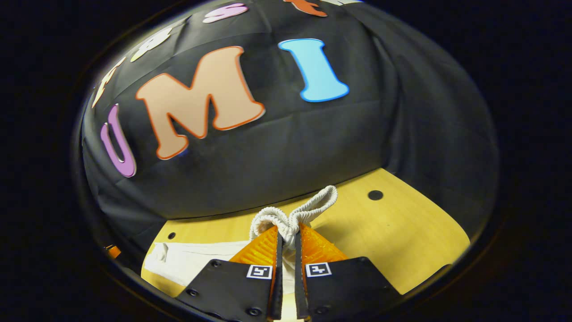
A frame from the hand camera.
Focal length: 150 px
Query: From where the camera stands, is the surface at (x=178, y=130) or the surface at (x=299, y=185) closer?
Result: The surface at (x=178, y=130).
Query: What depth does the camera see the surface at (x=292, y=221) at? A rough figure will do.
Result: Approximately 0.13 m.
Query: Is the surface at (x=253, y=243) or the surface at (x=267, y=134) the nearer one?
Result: The nearer one is the surface at (x=253, y=243).
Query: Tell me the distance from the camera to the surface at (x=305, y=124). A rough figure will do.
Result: About 0.37 m.
